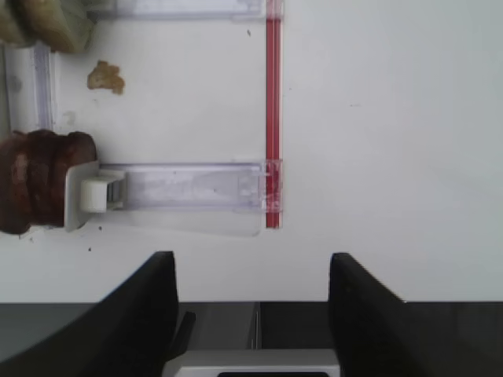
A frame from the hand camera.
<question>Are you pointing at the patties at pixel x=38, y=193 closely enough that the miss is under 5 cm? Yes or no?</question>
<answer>no</answer>
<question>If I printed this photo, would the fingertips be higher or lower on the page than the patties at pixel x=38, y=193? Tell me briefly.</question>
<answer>In the photo, the fingertips appear lower than the patties at pixel x=38, y=193.</answer>
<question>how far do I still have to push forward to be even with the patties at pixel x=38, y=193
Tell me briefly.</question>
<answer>Roughly 11.0 cm.</answer>
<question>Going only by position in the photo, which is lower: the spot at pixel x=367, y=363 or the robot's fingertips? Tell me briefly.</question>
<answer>In the photo, the spot at pixel x=367, y=363 appears lower than the robot's fingertips.</answer>
